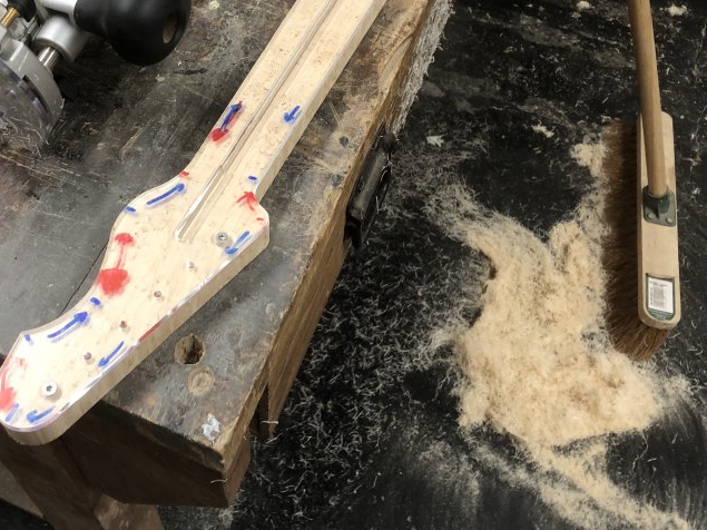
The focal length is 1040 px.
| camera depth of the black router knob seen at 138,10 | 74.1 cm |
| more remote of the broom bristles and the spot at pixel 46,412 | the broom bristles |
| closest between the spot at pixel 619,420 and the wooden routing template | the wooden routing template |
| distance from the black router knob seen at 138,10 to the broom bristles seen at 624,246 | 86.9 cm |
